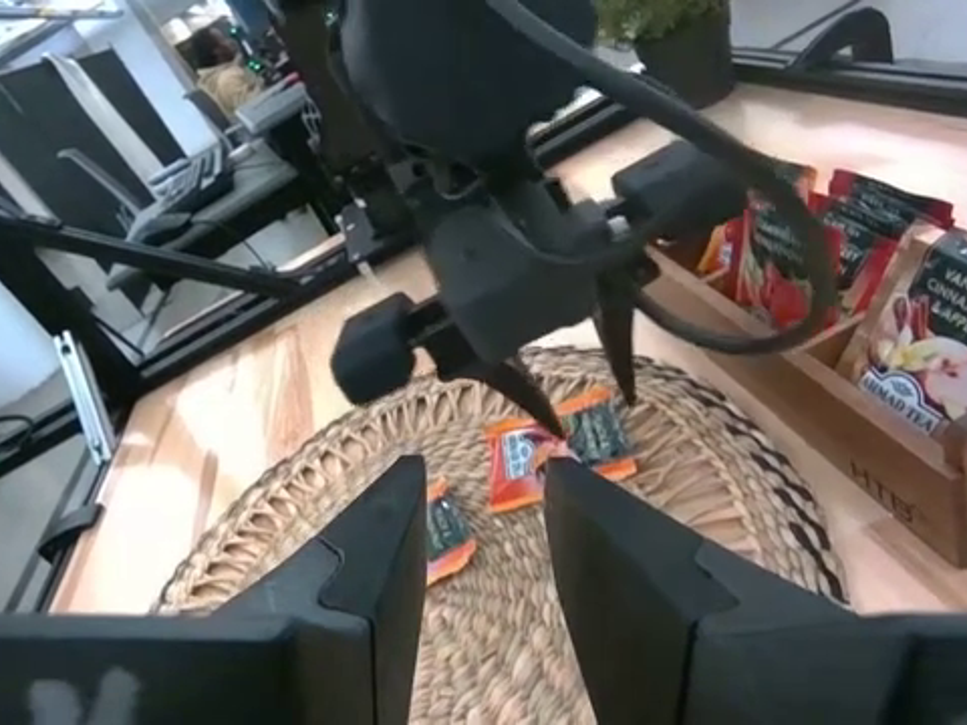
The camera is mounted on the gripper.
Q1. Please estimate the fingertips' distance from the small brown wooden tray at (x=905, y=433).
A1. 178 mm

